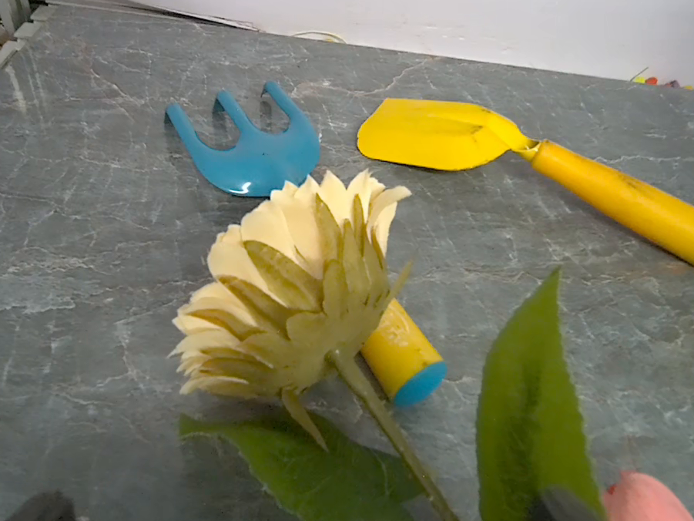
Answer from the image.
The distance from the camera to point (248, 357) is 0.162 metres.
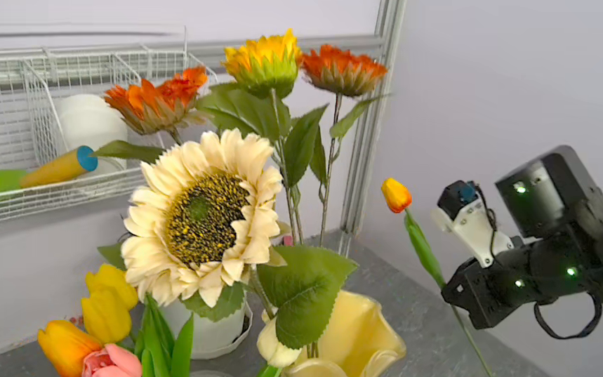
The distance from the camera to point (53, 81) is 0.624 metres.
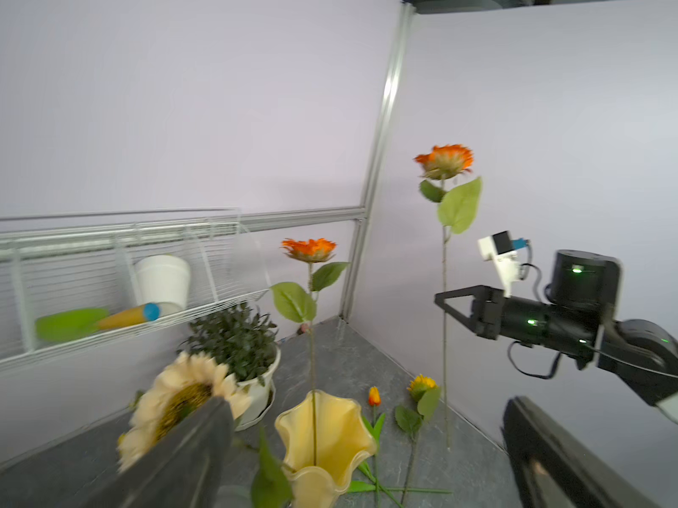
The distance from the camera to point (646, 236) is 0.487 metres.
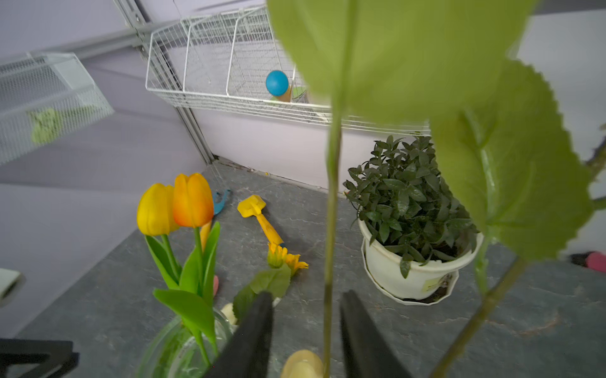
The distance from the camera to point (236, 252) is 0.492 metres.
